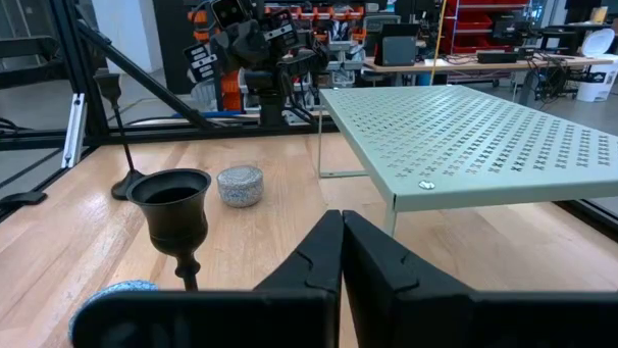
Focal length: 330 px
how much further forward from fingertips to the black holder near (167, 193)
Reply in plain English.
Projected onto the approach axis, the distance from the fingertips to the black holder near (167, 193) comes to 3.5 cm.

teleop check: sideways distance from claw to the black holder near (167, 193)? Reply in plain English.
The left/right gap between the gripper fingers and the black holder near (167, 193) measures 7.1 cm left.

